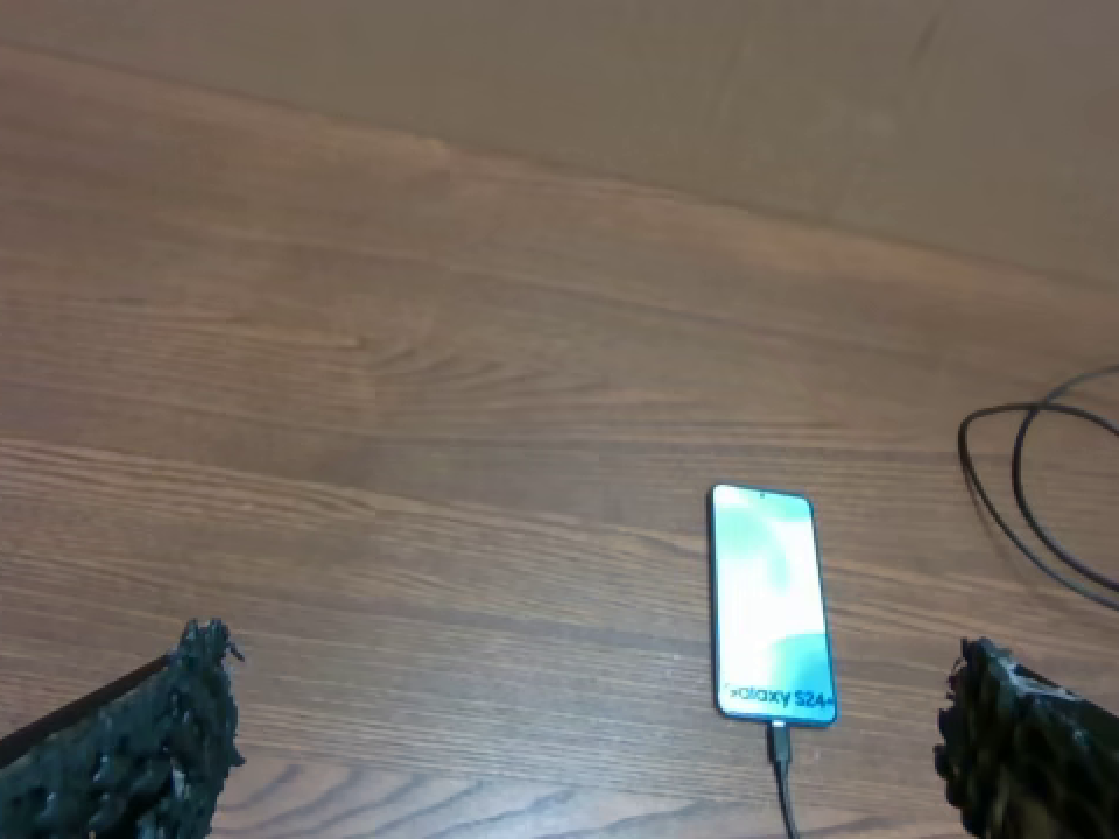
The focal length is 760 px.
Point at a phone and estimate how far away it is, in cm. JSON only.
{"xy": [772, 642], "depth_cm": 47.1}
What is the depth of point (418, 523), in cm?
47.2
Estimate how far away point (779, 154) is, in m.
0.700
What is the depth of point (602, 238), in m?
0.667
